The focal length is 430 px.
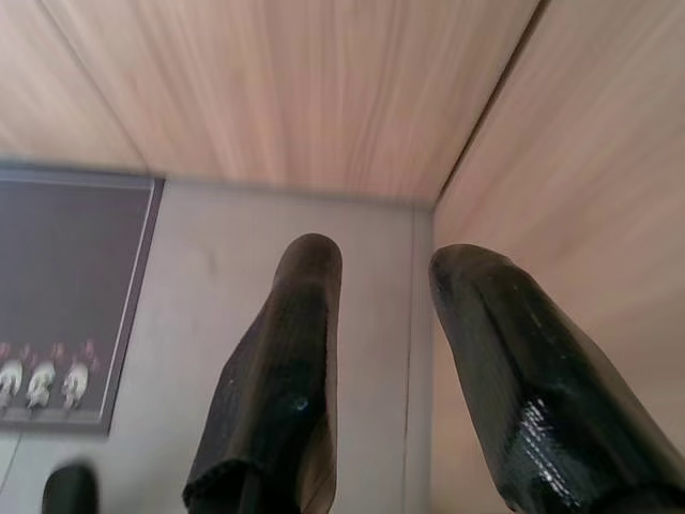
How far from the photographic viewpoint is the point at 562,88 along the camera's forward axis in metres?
0.382

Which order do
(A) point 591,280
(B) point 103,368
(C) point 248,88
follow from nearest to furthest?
(A) point 591,280 → (C) point 248,88 → (B) point 103,368

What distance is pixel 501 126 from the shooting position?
51.7 cm

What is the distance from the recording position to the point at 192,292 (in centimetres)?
75.1

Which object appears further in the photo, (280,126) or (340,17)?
(280,126)

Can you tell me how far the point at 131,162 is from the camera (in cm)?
78.7

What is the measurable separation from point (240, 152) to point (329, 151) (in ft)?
0.501

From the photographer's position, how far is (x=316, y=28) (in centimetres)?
48.1

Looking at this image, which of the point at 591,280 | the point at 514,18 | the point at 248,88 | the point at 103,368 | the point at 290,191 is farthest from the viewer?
the point at 290,191

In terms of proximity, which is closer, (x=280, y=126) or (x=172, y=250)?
(x=280, y=126)

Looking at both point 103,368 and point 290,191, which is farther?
point 290,191

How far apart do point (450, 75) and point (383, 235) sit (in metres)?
0.346

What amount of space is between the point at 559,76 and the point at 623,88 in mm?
100

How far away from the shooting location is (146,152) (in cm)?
75.0

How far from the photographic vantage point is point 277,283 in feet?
0.249

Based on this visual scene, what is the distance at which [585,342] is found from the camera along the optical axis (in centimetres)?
6.3

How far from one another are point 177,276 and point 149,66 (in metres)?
0.350

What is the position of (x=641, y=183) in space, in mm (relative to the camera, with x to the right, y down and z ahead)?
(192, -44, 277)

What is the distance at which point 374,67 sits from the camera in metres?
0.524

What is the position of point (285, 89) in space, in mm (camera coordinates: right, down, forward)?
(-77, -217, 573)

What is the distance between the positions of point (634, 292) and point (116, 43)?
1.977 feet

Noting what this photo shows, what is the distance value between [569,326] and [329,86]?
1.792 feet

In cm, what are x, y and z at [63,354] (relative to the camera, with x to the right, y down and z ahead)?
(-45.1, 16.5, 69.4)
